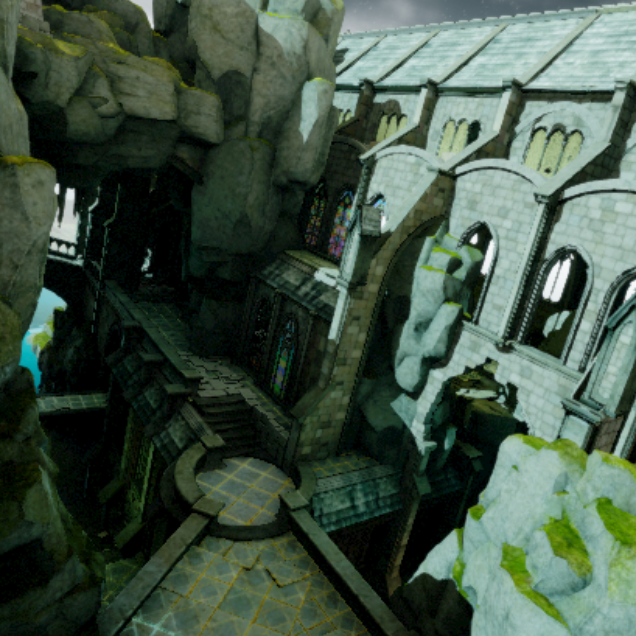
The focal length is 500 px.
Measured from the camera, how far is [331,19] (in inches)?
1065

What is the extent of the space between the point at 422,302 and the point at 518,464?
389 inches

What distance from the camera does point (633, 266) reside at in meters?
16.3

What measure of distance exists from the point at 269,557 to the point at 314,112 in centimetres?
2098

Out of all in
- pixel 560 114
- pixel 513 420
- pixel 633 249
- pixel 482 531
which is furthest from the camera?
pixel 513 420

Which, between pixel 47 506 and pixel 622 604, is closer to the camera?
pixel 622 604

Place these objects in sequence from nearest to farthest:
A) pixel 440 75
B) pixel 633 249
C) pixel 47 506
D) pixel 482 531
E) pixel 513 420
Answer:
pixel 47 506 → pixel 482 531 → pixel 633 249 → pixel 440 75 → pixel 513 420

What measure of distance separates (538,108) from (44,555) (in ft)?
84.6

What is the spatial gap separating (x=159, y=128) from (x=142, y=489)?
1971 cm

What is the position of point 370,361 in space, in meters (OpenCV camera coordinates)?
(2.77, 2.14, 24.96)

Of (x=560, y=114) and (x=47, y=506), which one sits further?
(x=560, y=114)

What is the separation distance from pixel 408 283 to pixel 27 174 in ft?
50.0

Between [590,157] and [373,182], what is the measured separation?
11.9m

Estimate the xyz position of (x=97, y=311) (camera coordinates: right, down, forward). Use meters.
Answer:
(-16.87, -0.60, 41.17)

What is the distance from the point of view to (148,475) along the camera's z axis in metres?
27.4

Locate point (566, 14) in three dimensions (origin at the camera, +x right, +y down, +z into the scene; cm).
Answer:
(1423, -1737, 2637)

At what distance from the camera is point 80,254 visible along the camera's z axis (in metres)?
48.6

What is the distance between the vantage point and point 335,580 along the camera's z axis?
1828 centimetres

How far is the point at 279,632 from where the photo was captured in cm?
1605

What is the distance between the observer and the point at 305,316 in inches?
1025

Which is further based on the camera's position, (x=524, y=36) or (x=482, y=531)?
(x=524, y=36)

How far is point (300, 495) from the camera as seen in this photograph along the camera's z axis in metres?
21.3

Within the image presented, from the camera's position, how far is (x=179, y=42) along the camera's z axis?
34908mm
